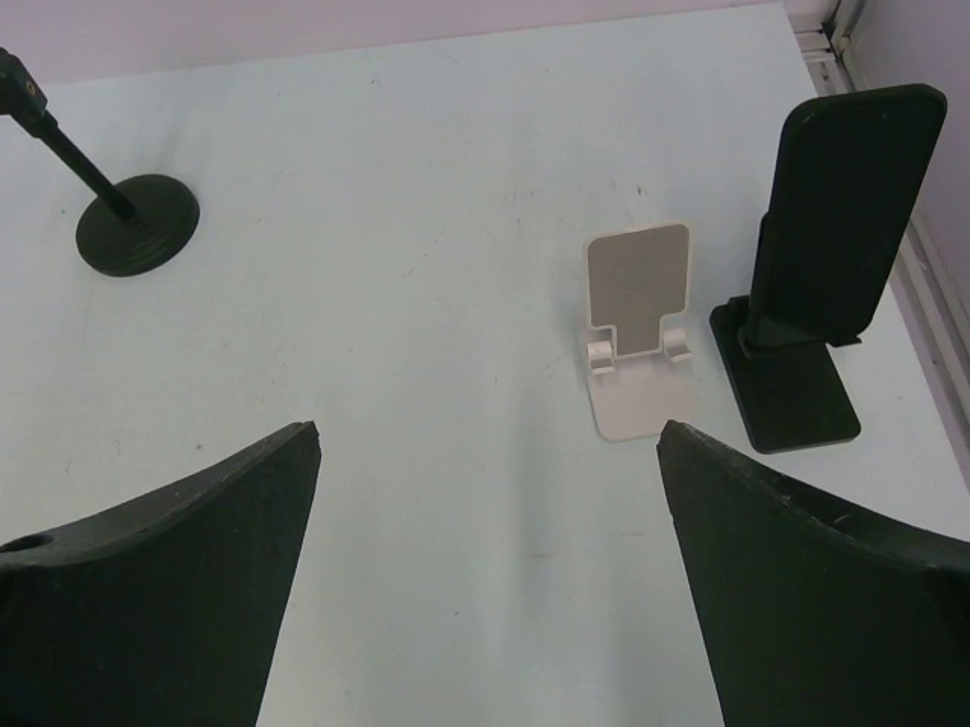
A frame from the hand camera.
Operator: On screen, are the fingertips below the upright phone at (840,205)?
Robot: Yes.
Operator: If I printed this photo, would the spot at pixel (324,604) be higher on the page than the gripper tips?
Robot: No.
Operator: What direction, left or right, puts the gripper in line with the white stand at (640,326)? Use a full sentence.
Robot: To grasp the white stand at (640,326), the jaws have to slide right.
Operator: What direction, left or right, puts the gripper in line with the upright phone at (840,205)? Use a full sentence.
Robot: To grasp the upright phone at (840,205), the jaws have to slide right.
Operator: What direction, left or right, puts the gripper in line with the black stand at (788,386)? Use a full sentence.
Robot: To grasp the black stand at (788,386), the jaws have to slide right.
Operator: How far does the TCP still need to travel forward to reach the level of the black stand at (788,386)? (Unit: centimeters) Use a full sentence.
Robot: The axial distance from the jaws to the black stand at (788,386) is 16.4 cm.
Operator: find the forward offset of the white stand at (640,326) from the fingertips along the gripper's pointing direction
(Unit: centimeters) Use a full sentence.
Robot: Looking down the gripper's axis, the fingertips are behind the white stand at (640,326) by 17.9 cm.
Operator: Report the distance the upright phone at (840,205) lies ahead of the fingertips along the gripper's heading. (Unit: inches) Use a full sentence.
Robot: The axial distance from the jaws to the upright phone at (840,205) is 7.1 in.
